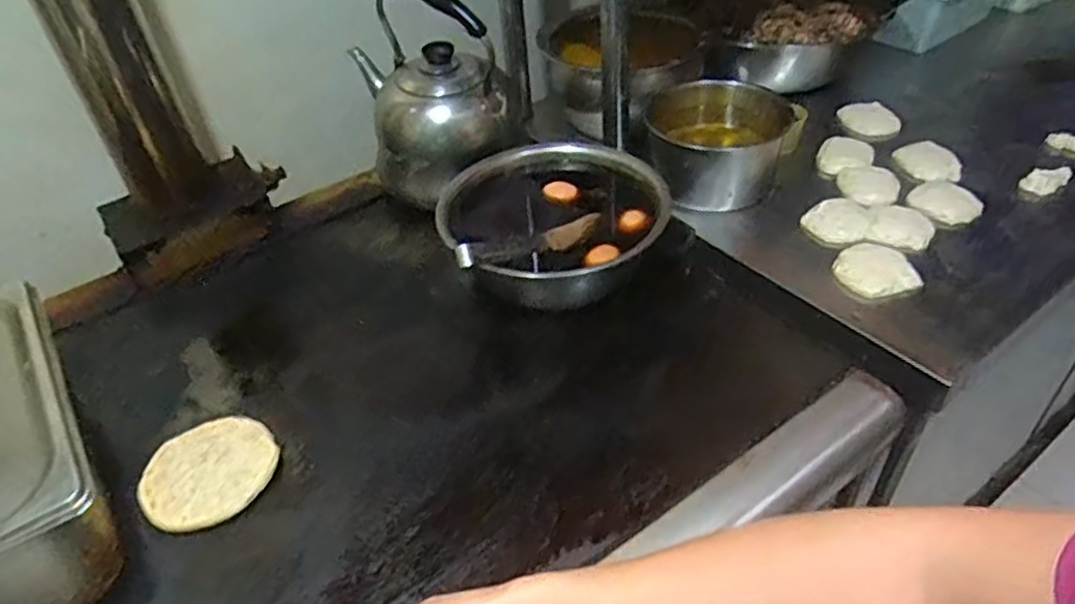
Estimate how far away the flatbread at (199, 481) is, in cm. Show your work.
Opposite edges: (140, 509), (276, 441)
True size ≈ 14.7 cm
Size in the image = √((276 − 140)² + (509 − 441)²) = 152 px
Focal length ≈ 720 px
Depth = focal length × true size ÷ size in the image = 720 × 14.7 ÷ 152 = 69.6 cm
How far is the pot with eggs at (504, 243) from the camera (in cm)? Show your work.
Opposite edges: (434, 219), (670, 219)
True size ≈ 28.5 cm
Size in the image = 670 − 434 = 236 px
Depth = focal length × true size ÷ size in the image = 720 × 28.5 ÷ 236 = 86.9 cm
